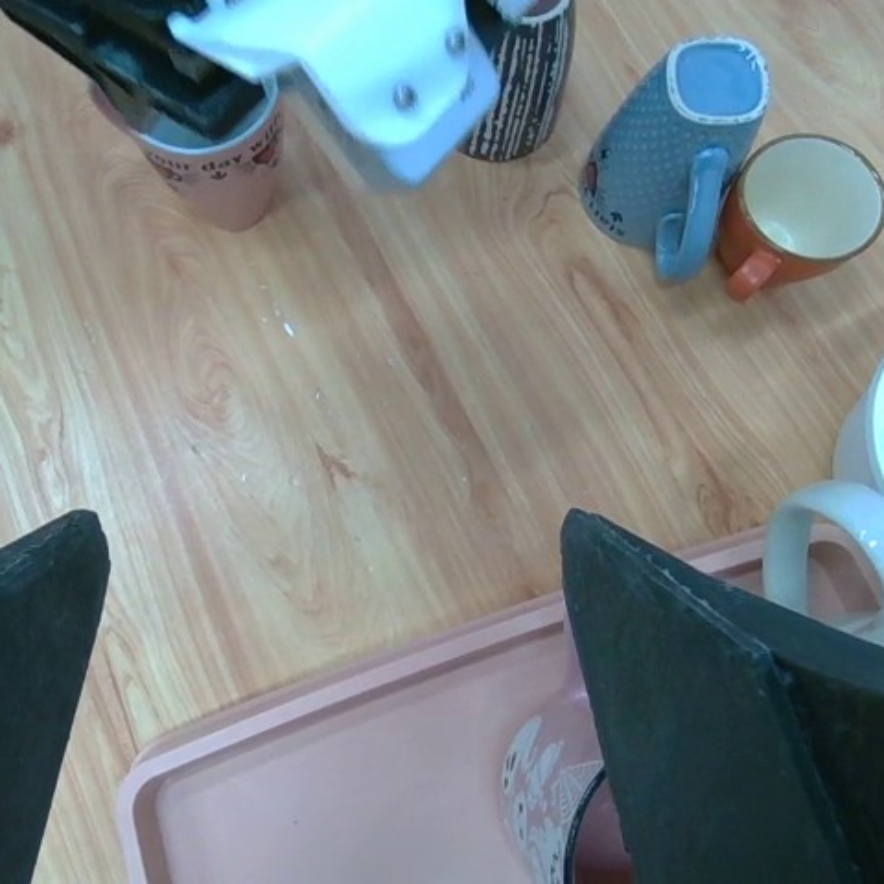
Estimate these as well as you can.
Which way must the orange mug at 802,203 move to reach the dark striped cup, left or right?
left
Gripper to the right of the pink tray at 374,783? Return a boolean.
false
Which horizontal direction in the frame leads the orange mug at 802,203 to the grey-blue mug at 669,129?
left
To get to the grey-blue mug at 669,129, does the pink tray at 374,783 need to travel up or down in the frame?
up
